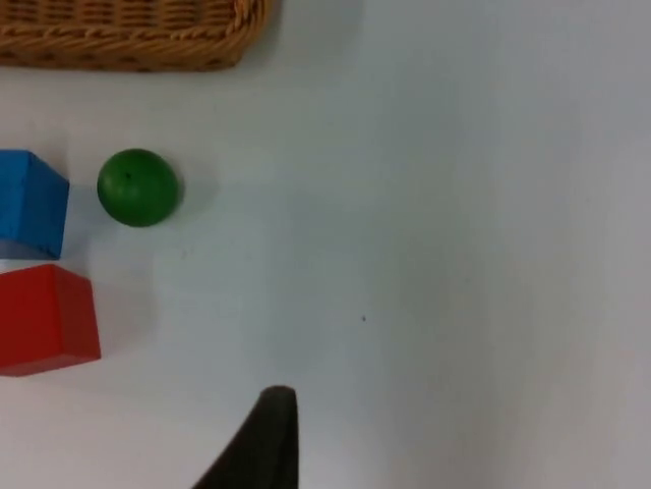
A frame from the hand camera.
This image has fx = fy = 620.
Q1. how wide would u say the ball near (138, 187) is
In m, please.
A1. Looks like 0.045m.

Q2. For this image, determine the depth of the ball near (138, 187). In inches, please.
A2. About 13.5in.

